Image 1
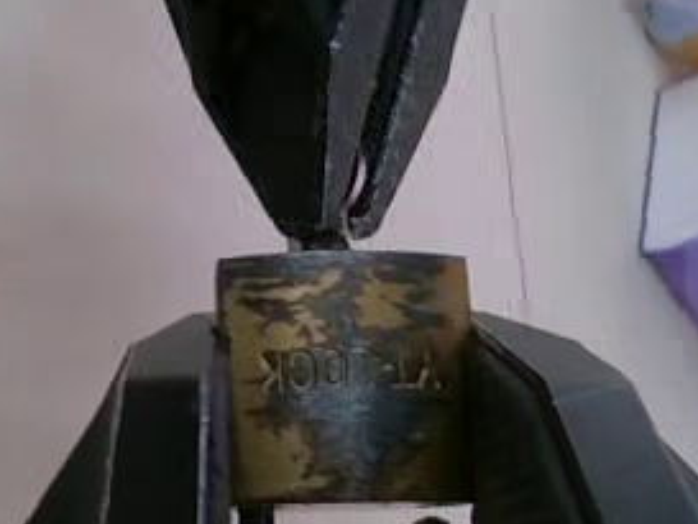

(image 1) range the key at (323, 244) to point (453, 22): 2.5 cm
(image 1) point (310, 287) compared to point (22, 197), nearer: Point (310, 287)
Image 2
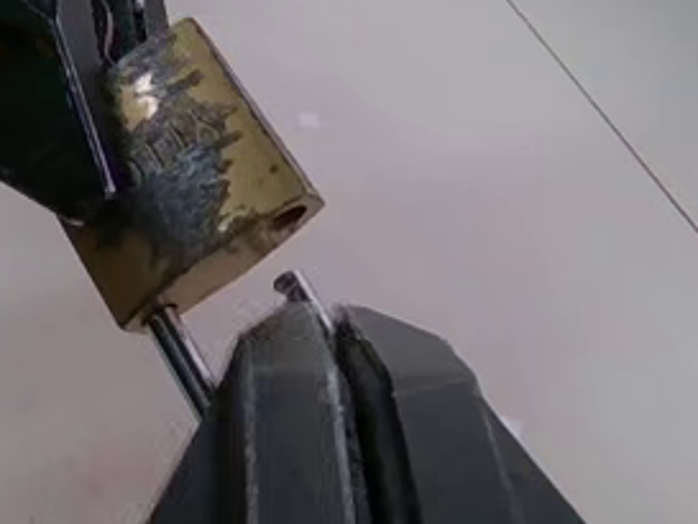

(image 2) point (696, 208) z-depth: 29.7 cm
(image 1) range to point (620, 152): 38.4 cm
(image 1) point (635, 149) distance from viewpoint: 39.4 cm
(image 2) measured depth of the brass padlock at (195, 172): 10.1 cm
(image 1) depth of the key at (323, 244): 9.8 cm
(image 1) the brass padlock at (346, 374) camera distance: 9.1 cm
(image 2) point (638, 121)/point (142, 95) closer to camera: Point (142, 95)
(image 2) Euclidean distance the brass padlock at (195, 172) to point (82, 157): 1.1 cm
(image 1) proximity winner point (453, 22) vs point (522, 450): Point (522, 450)
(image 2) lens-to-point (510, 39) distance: 31.5 cm
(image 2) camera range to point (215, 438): 7.4 cm
